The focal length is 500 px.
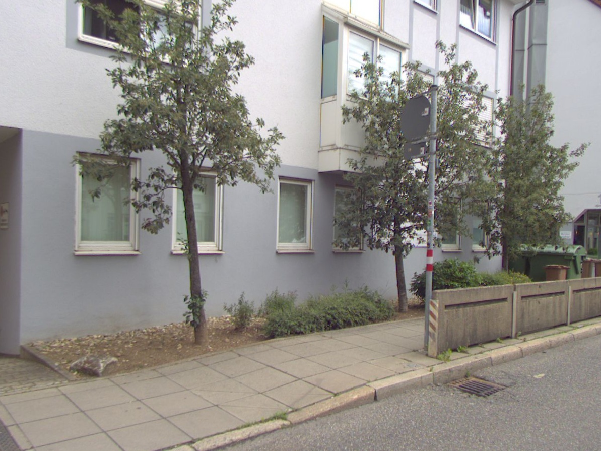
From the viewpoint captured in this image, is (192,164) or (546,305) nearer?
(192,164)

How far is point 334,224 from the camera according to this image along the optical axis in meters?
10.2

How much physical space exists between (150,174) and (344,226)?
383 centimetres

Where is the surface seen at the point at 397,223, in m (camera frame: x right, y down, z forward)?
(1.91, -0.02, 9.90)

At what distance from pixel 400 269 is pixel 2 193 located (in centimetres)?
822

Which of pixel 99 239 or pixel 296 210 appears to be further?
pixel 296 210

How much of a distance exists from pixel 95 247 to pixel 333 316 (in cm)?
359

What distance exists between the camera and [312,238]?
9.91 meters

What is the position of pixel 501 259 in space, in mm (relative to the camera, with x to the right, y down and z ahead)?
(5872, 957, 14854)

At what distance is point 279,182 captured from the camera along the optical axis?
9369 millimetres

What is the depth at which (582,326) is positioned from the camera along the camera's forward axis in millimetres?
8818

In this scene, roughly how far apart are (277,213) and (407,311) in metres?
3.08

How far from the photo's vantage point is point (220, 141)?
18.8 feet

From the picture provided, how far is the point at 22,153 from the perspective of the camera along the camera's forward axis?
6.41m

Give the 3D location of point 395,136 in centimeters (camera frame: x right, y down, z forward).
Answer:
(162, -146, 867)

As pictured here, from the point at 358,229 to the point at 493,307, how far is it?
4128 millimetres

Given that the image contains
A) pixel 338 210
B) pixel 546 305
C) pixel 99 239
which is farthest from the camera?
pixel 338 210

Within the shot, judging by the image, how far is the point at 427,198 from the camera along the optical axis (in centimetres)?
1023

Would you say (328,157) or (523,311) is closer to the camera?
(523,311)

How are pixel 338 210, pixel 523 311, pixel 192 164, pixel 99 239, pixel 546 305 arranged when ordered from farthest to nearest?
1. pixel 338 210
2. pixel 546 305
3. pixel 523 311
4. pixel 99 239
5. pixel 192 164

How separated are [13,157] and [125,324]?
273 centimetres

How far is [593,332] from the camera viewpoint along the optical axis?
888 centimetres

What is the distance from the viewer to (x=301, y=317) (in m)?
7.10
